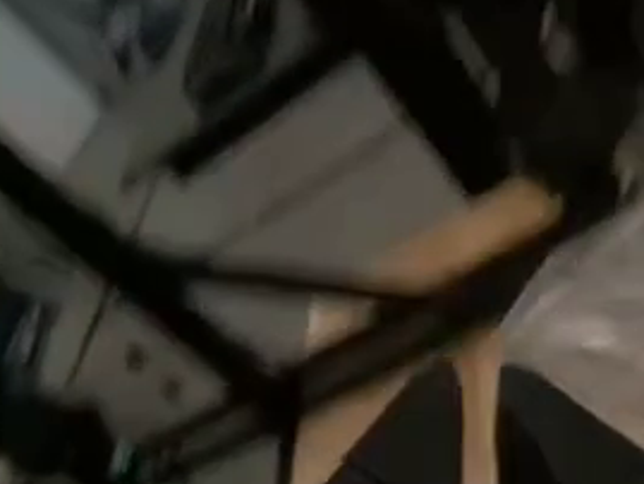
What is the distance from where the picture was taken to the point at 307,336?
2.746 ft

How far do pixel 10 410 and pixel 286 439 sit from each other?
0.936ft

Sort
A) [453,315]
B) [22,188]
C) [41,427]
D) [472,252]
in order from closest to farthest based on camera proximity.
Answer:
[22,188] → [453,315] → [472,252] → [41,427]

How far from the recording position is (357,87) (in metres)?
3.24

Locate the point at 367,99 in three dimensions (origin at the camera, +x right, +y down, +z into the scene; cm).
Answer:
(18.7, -56.4, 309.9)

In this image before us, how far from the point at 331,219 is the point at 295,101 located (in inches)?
63.05

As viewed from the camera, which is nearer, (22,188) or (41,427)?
(22,188)

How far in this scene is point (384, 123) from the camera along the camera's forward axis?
281.8 centimetres

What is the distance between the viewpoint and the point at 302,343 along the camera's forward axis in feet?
2.74

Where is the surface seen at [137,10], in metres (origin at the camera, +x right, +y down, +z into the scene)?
(-1.115, -1.412, 4.898)

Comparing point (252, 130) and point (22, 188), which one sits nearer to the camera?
point (22, 188)

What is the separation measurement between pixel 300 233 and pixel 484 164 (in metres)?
1.69

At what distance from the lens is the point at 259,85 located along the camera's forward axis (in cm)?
97.6

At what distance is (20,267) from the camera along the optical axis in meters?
2.32

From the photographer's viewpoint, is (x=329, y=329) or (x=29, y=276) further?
(x=29, y=276)

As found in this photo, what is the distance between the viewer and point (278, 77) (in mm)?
968

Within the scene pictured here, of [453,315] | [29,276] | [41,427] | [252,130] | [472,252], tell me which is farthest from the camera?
[29,276]

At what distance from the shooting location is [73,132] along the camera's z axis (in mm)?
5312

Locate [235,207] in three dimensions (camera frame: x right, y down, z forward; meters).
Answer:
(-0.342, -0.139, 3.206)

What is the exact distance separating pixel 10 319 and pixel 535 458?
2.38 m

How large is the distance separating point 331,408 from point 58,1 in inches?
191.23

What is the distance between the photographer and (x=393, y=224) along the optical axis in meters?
2.31

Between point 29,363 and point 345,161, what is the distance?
1231mm
